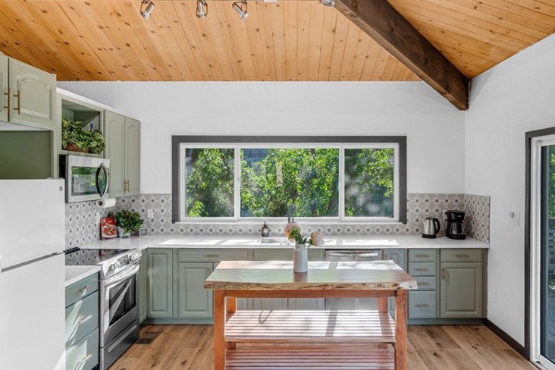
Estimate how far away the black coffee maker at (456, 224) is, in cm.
503.9
